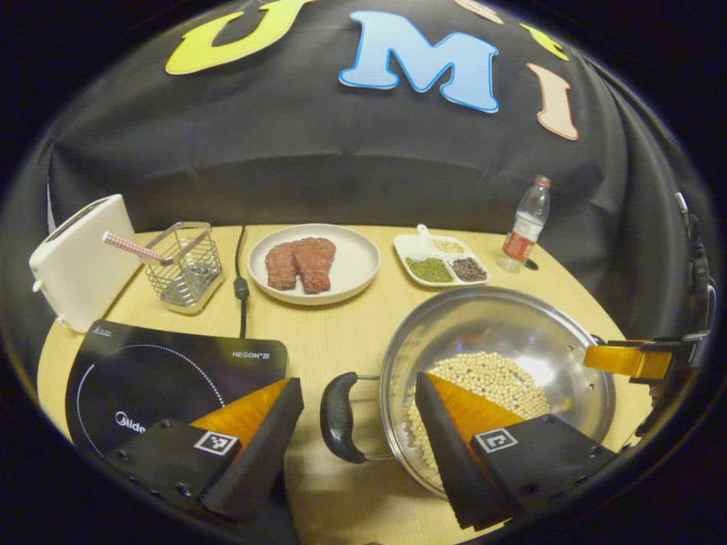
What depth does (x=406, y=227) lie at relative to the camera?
1.855ft

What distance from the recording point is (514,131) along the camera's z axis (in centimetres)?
41.3

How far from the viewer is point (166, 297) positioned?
26.0 centimetres

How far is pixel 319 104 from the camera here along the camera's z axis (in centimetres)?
35.7

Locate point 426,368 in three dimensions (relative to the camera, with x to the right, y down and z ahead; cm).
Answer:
(6.8, 11.5, 23.3)

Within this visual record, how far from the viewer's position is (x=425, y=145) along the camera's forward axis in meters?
0.435

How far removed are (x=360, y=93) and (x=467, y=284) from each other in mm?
459

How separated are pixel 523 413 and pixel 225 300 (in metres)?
0.427

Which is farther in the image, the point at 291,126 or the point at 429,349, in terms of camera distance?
the point at 291,126

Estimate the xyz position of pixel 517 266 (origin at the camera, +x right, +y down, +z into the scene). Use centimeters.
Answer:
(32.6, -1.6, 43.8)

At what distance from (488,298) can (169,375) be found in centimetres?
35.0

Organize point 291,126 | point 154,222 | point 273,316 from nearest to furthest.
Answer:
point 273,316 → point 291,126 → point 154,222

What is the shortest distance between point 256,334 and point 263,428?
21.3 centimetres

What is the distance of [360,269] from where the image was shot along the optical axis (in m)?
0.403

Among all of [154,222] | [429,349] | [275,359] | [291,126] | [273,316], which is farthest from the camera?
[154,222]

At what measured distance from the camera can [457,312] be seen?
25.3cm

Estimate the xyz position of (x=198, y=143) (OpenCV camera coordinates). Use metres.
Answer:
(-0.337, -0.308, 0.346)

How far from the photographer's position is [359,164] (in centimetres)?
45.8

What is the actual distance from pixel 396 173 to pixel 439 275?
26.3 centimetres

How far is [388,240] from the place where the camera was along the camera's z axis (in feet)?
1.663

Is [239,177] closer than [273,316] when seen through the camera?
No

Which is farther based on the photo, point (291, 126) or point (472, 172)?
point (472, 172)

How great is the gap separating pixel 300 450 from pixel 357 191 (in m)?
0.515
